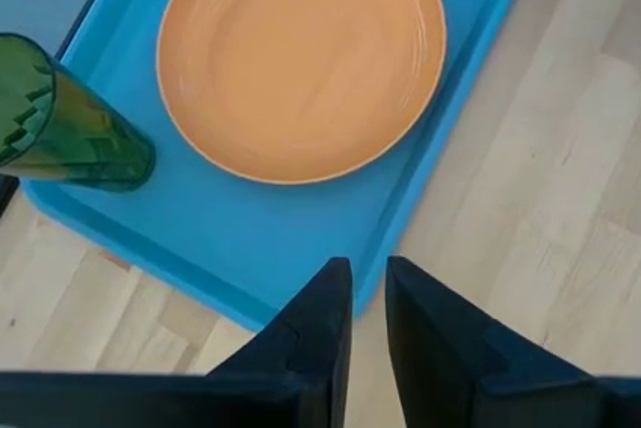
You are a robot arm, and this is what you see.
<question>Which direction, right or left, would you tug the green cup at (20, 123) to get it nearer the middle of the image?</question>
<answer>right</answer>
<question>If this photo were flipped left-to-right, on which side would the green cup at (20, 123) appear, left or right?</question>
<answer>right</answer>
